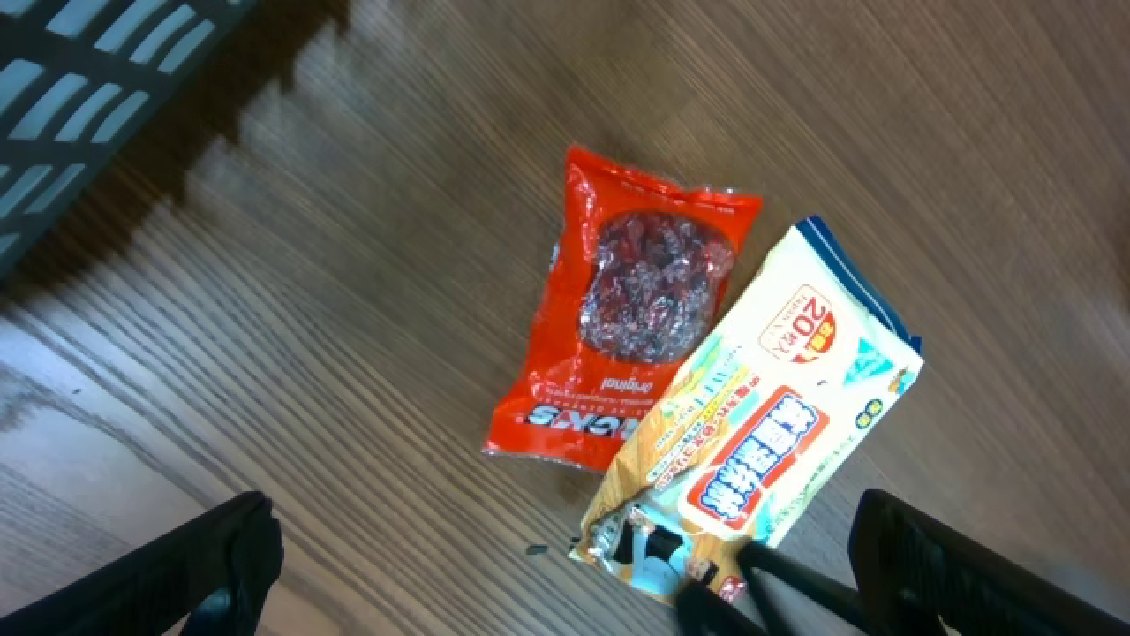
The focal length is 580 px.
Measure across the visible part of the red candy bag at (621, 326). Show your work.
Actual span ≈ 15.5 cm
Opposite edges: (582, 464), (664, 181)
Apparent span = √((664 − 582)² + (464 − 181)²) = 295 px
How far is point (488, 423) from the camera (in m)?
0.314
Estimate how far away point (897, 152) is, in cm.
32.9
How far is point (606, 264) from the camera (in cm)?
27.3
